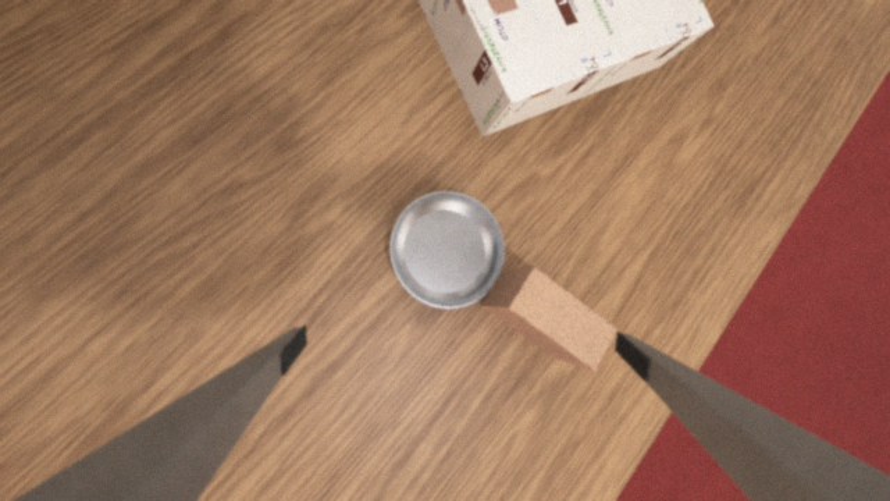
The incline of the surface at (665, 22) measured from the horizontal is 0°.
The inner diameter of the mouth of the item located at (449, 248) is 90 mm.
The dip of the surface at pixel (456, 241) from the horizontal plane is 0°.
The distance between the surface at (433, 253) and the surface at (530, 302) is 89 mm.
